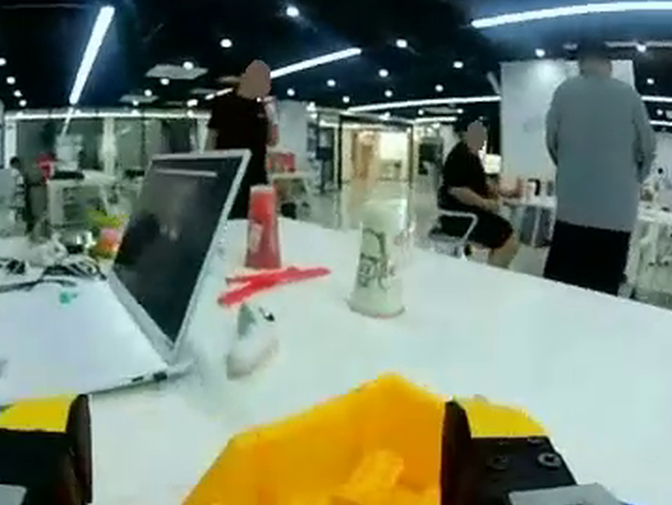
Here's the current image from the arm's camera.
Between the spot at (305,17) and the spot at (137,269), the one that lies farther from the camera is the spot at (305,17).
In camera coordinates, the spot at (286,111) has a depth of 16.2 feet.
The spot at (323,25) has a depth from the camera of 12.8 feet.
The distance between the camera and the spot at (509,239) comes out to 8.3 feet.
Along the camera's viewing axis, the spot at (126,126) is 15.1 feet out.
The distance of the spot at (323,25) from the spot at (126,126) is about 9.6 feet.
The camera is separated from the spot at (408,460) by 0.8 feet.
